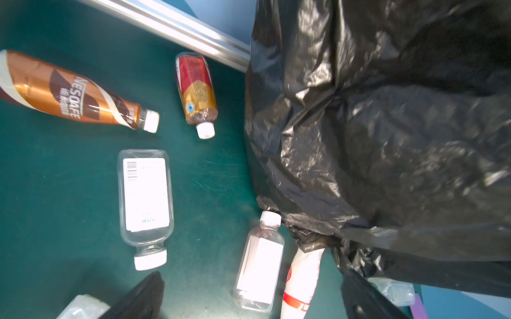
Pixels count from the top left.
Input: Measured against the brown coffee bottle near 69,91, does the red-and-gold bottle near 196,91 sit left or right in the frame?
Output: right
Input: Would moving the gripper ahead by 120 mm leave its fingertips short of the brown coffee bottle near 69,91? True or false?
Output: true
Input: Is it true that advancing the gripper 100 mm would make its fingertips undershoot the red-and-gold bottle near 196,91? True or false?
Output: true
